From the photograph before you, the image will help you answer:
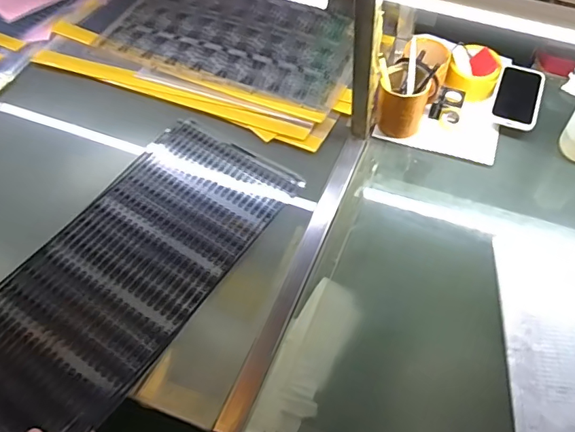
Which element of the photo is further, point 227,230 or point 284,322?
point 227,230

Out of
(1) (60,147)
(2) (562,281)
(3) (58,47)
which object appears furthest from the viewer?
(1) (60,147)

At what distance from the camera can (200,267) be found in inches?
28.13

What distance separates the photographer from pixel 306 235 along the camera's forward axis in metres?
0.72

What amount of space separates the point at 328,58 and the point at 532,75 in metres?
0.40

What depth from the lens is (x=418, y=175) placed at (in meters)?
0.77

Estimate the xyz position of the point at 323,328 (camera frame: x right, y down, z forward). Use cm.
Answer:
(5.3, 15.4, 66.0)

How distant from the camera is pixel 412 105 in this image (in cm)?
75.5

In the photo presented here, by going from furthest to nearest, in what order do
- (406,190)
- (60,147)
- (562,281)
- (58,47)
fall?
1. (60,147)
2. (58,47)
3. (406,190)
4. (562,281)

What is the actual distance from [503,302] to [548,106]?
0.44 m

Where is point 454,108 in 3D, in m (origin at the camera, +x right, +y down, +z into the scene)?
(0.304, -0.195, 0.804)

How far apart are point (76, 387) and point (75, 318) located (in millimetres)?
94

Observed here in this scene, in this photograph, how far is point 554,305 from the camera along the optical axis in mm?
623

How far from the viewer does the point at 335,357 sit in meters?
0.65

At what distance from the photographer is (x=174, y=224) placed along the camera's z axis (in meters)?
0.76

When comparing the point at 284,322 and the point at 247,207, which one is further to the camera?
the point at 247,207

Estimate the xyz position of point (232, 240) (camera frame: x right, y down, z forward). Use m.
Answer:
(-0.078, 0.035, 0.733)

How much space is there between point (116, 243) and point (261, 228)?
215mm

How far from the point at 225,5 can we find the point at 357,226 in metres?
0.64

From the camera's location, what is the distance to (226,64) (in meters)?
0.92

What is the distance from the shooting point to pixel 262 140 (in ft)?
2.74

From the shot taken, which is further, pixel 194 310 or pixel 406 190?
pixel 406 190

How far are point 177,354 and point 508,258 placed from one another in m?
0.48
